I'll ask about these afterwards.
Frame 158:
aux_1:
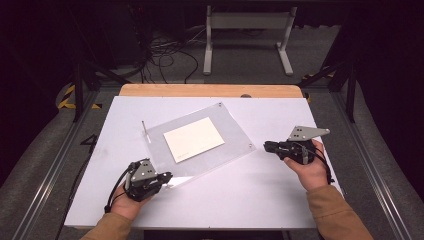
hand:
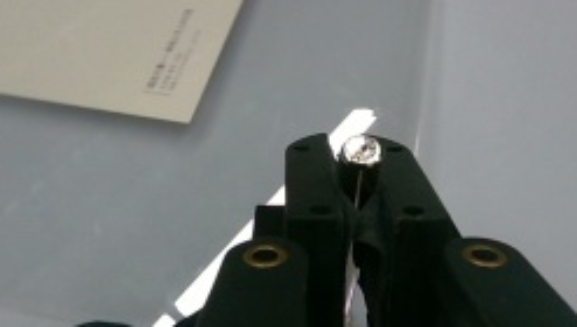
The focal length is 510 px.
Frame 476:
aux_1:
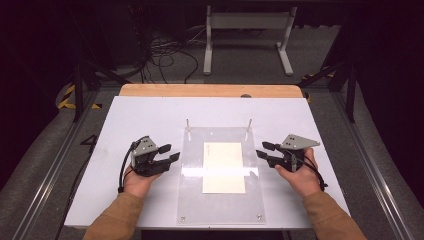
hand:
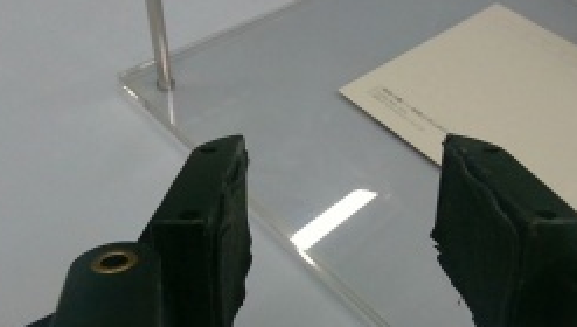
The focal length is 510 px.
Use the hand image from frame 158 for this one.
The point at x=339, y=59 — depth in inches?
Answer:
7.3 inches, roughly.
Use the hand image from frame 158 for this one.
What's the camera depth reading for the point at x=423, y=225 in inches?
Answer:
The depth is 3.1 inches.
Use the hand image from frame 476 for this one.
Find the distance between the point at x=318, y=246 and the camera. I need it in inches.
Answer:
Roughly 6.9 inches from the viewpoint.
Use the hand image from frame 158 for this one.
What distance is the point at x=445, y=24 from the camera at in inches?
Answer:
7.6 inches.
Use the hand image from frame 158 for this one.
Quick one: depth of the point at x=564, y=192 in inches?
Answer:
5.9 inches.
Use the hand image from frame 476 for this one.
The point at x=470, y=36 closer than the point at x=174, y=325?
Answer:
no
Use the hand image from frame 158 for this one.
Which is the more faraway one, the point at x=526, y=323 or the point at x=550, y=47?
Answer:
The point at x=550, y=47.
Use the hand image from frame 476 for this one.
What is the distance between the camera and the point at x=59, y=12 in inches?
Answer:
Roughly 10.6 inches from the viewpoint.
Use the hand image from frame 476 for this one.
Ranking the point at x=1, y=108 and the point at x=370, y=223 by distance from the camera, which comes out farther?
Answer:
Farther: the point at x=1, y=108
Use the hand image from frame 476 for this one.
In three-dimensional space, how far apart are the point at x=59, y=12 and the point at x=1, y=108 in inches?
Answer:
About 2.9 inches apart.
